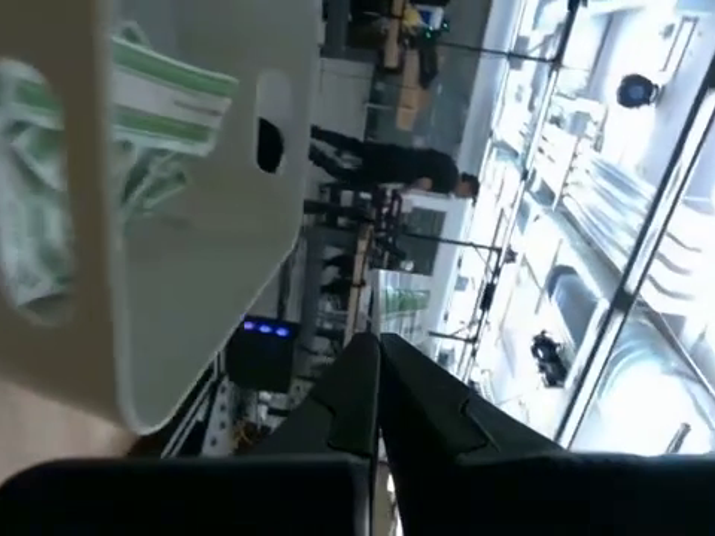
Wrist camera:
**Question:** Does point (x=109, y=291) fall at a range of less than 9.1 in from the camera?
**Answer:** Yes.

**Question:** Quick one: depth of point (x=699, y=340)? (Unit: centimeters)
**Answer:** 270.8

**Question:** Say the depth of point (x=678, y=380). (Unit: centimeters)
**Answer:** 275.8

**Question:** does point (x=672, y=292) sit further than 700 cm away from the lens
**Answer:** No.

